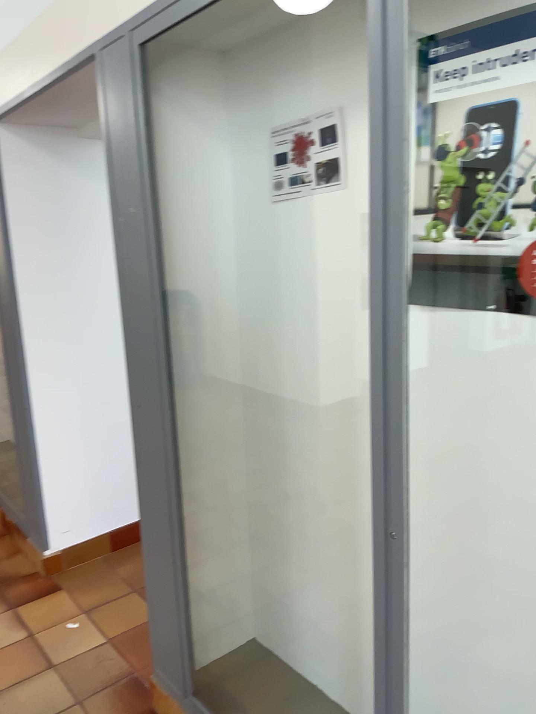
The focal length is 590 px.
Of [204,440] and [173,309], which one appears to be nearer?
[173,309]

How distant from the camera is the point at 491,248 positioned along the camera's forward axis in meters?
1.24

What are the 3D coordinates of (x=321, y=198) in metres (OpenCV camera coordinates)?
(0.15, -0.41, 1.61)

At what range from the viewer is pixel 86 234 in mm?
2957

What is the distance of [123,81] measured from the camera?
156 cm

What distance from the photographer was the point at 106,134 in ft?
5.39

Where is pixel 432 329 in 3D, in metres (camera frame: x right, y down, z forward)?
(0.40, -0.05, 1.43)

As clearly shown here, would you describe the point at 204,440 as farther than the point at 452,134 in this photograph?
Yes

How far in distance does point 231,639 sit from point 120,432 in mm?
1335

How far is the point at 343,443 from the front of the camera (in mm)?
1690

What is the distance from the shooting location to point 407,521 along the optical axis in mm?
1133

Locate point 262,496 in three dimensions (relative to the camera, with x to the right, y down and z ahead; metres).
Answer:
(-0.02, 0.51, 2.05)

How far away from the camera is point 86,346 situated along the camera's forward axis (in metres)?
3.02

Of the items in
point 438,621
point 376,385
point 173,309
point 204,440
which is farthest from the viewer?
point 204,440

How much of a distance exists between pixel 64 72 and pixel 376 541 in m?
1.76

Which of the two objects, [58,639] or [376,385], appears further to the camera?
[58,639]

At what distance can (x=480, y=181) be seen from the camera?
125 cm

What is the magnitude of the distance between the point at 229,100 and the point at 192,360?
0.83m

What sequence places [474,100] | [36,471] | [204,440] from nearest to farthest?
[474,100] < [204,440] < [36,471]

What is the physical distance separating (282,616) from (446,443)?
40.6 inches

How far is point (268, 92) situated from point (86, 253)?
5.14 ft

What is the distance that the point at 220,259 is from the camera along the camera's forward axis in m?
1.99

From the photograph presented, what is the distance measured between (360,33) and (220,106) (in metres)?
0.60
